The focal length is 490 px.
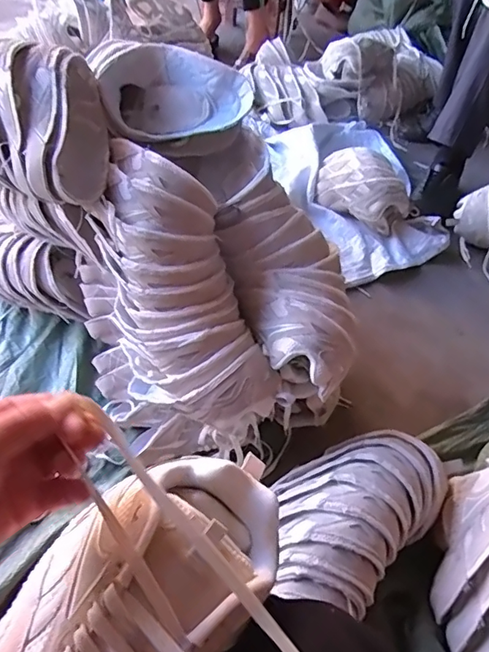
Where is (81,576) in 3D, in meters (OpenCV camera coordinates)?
(-0.096, 0.149, 0.291)

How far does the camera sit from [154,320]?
0.659 meters

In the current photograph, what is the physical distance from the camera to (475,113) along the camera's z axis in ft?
3.985

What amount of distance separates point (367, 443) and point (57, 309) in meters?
0.600

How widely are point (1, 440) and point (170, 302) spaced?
0.409 meters

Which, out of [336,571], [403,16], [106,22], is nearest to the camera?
[336,571]

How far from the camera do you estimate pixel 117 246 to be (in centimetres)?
65.6

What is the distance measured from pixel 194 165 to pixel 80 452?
0.672m

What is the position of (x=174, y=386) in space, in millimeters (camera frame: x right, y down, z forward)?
(-93, 81, 650)

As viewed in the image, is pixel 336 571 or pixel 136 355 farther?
pixel 136 355

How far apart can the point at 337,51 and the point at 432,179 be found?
1.715 ft

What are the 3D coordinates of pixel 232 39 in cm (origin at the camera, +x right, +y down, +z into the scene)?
(-5.4, -128.8, 220.6)

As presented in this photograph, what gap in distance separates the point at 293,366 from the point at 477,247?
2.433 ft

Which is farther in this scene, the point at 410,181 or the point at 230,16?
the point at 230,16

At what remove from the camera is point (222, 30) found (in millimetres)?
2157

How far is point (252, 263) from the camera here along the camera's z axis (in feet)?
2.333

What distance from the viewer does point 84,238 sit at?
73.2cm

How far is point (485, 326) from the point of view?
110.7 cm

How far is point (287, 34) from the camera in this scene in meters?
1.945

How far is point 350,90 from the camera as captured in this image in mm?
1545

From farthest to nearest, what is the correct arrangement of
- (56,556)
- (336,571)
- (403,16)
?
(403,16), (336,571), (56,556)

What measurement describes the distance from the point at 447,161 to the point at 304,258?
0.775 m

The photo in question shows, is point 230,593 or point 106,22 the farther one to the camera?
point 106,22
